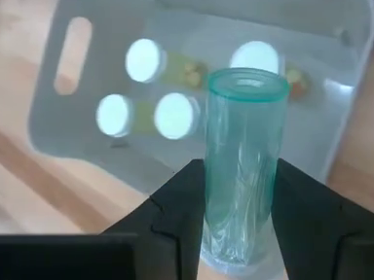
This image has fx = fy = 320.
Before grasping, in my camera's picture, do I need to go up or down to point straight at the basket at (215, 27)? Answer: Shift up, then it points at the basket at (215, 27).
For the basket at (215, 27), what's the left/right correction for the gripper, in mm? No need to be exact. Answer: Estimate: 4mm to the left.
